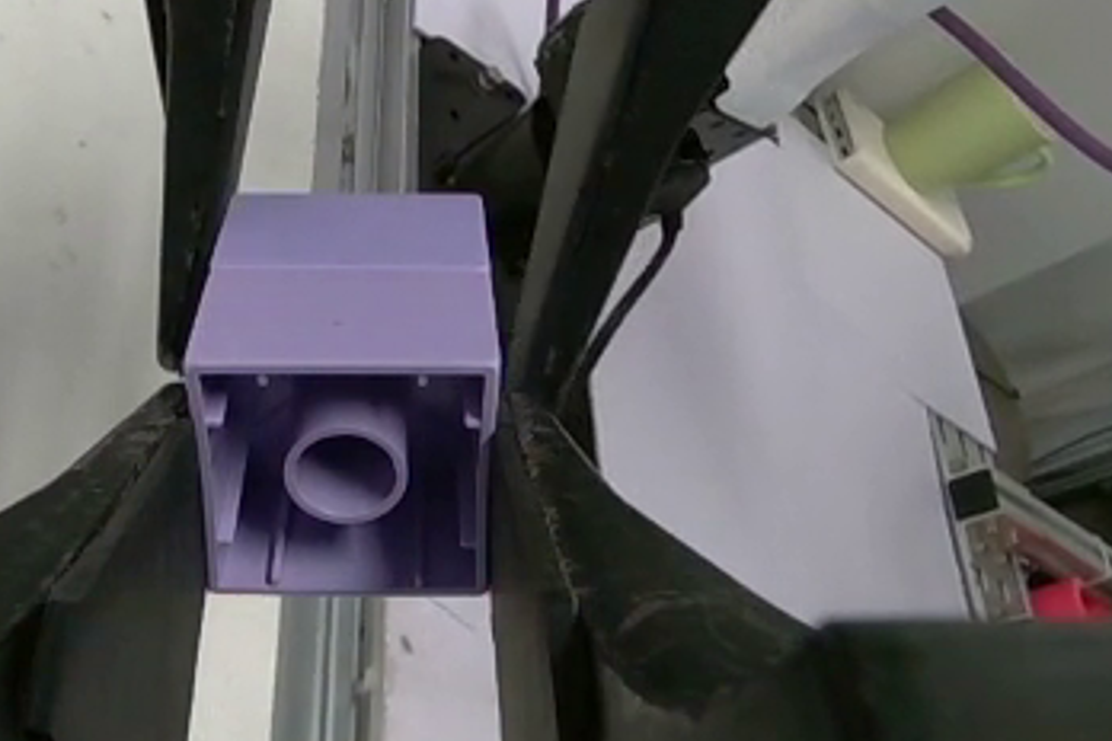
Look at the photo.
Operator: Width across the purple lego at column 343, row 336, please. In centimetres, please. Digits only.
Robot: 3.2
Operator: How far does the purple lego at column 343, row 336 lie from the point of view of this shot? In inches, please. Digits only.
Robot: 5.1
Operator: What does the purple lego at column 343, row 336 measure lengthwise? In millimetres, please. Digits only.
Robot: 48
